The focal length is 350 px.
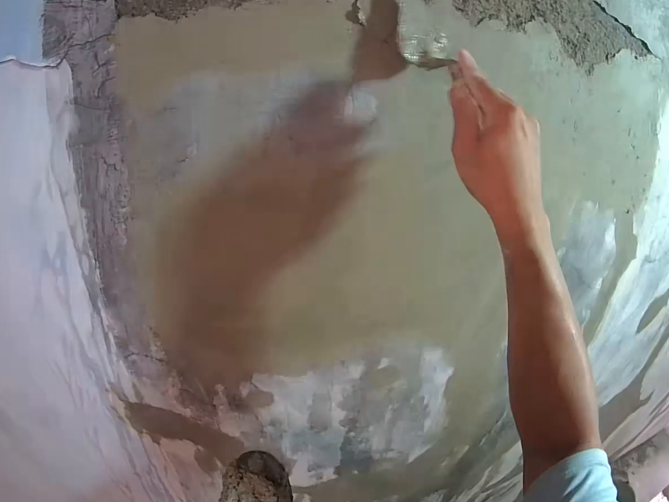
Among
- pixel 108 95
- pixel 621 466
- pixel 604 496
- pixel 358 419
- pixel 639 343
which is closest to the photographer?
pixel 604 496

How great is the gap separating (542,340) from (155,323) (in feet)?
1.607

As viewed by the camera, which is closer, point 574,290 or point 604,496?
point 604,496

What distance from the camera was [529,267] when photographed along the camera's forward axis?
0.841 feet

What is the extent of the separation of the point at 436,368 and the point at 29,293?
0.727 meters

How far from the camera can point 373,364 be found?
55.5 centimetres

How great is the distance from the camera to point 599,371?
27.81 inches

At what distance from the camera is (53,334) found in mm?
427

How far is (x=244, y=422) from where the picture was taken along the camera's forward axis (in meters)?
0.580

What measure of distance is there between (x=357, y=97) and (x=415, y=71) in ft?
0.249

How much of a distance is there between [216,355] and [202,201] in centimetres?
25.0

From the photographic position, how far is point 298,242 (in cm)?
42.9

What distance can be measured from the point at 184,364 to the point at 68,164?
1.162 feet

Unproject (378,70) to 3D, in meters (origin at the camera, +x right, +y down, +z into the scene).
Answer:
(0.049, -0.204, 0.348)

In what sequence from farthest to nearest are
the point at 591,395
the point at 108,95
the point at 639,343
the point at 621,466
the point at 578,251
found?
the point at 621,466
the point at 639,343
the point at 578,251
the point at 108,95
the point at 591,395

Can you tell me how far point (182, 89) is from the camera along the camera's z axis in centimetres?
32.3

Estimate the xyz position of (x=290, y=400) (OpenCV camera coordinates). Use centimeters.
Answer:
(-7.8, 26.1, 56.5)

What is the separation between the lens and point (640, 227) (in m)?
0.505

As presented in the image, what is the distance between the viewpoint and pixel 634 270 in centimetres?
56.1

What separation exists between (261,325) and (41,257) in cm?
35.9

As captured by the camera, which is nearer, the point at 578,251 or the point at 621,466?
the point at 578,251

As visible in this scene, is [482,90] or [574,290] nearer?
[482,90]

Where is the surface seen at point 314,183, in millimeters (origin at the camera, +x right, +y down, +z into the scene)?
(-23, -79, 398)
